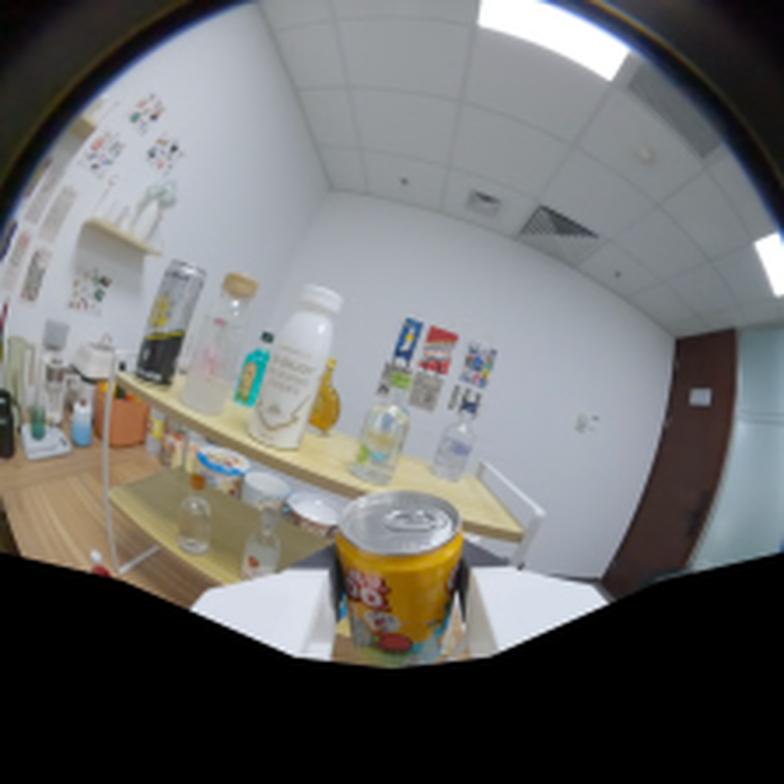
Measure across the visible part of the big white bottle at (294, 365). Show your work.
True span: about 4.3 cm
Opposite edges: (272, 358), (319, 374)
Span in the image = sqrt((319 - 272)^2 + (374 - 358)^2) = 50 px
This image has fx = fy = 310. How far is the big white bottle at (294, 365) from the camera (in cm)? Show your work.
Distance = focal length * true span / span in the image = 310 * 4.3 / 50 = 26.7 cm
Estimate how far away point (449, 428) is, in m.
0.36
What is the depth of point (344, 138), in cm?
141.5
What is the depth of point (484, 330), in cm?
205.2
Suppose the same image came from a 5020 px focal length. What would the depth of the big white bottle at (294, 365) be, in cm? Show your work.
Distance = focal length * true span / span in the image = 5020 * 4.3 / 50 = 431.7 cm
